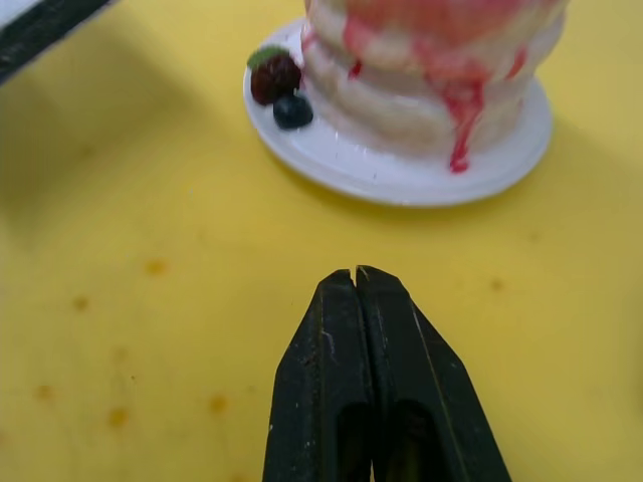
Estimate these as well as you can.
From where the picture was taken, the white plate seen at x=402, y=179 is about 12.8 cm away.
Between the white plate seen at x=402, y=179 and the point at x=217, y=261, the distance is 6.5 cm.
The depth of the point at x=336, y=70 is 12.5 cm.
The range from the camera to the point at x=217, y=261 is 12.2 cm.
